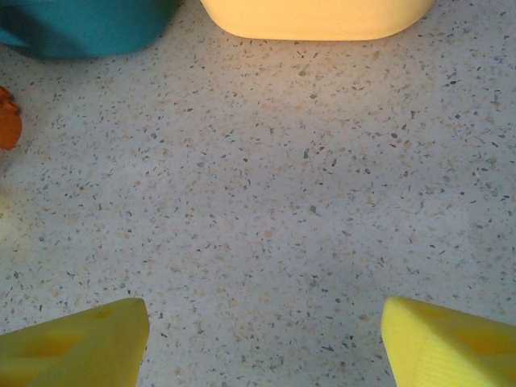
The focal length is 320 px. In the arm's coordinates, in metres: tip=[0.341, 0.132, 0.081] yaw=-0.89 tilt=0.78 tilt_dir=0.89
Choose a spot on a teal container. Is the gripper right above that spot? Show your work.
Teal container: pixel (81, 27)
Where the gripper would land: (292, 306)
Error right in the image ~ -0.112 m
Error up in the image ~ 0.157 m
Image right, in the arm's axes = (cos(yaw), sin(yaw)) = (cos(-0.89), sin(-0.89)) = (0.629, -0.777)
Image up, in the arm's axes = (-sin(yaw), cos(yaw)) = (0.777, 0.629)
Move = error right * image right + error up * image up = -0.112 * (0.629, -0.777) + 0.157 * (0.777, 0.629) = (0.052, 0.186) m
New position = tip + move = (0.341, 0.132) + (0.052, 0.186) = (0.393, 0.318) m
Length of the move = sqrt(0.052**2 + 0.186**2) = 0.193 m
Lined up (within 0.02 m)? 0.193 >= 0.02, so no
